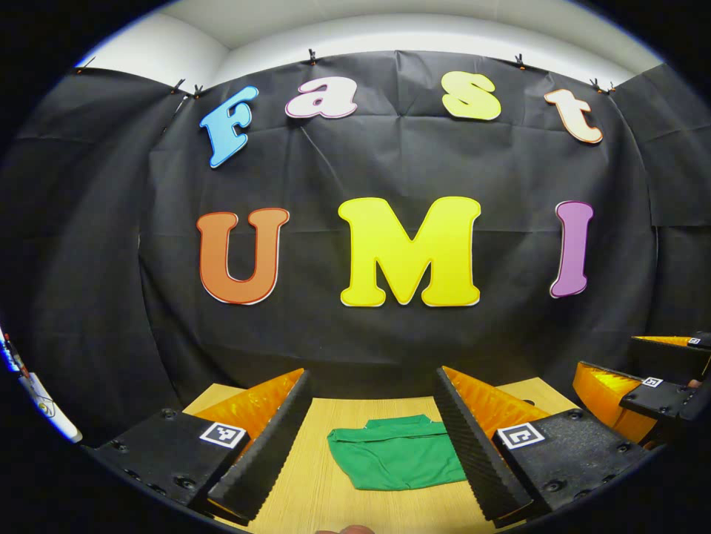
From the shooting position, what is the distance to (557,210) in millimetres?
496

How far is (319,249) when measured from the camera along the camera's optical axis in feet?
1.947

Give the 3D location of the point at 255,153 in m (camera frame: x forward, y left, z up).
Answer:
(0.592, 0.305, 0.380)

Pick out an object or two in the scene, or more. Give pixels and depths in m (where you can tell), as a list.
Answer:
- wooden table [319,489]
- black cloth wall [386,148]: 0.560 m
- green shirt [397,460]

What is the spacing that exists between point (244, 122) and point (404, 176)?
0.553m

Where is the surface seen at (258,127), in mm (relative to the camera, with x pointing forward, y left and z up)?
(580, 314, 489)

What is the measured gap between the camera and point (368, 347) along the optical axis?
0.589 m

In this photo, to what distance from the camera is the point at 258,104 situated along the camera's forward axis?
22.26 inches

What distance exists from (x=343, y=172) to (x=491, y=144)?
447 millimetres

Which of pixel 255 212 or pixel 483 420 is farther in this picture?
pixel 255 212

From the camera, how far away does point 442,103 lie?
0.517 m

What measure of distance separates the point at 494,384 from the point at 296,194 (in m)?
0.894

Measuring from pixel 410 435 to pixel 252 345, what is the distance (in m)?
0.504

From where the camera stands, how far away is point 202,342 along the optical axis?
0.614 meters

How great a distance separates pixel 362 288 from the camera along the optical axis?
1.911 feet

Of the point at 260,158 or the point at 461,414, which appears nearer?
the point at 461,414

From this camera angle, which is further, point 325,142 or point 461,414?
point 325,142

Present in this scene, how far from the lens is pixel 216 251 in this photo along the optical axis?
0.608m
